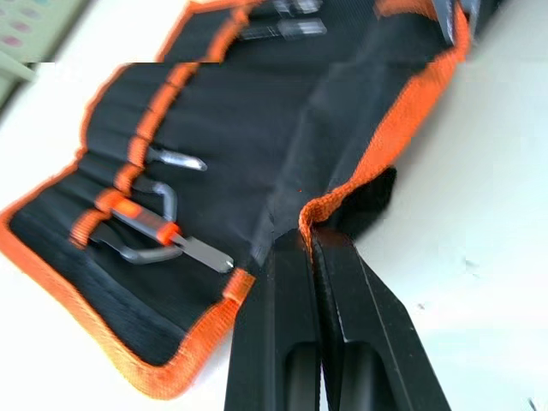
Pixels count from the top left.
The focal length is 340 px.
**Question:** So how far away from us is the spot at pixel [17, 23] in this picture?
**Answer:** 308 millimeters

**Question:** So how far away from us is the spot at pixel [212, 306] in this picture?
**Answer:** 117 millimeters

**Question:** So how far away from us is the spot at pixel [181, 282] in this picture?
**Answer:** 130 millimeters

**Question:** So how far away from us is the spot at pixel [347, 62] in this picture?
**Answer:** 147 millimeters

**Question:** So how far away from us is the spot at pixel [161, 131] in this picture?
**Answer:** 179 millimeters

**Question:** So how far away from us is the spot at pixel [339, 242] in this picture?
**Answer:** 83 millimeters

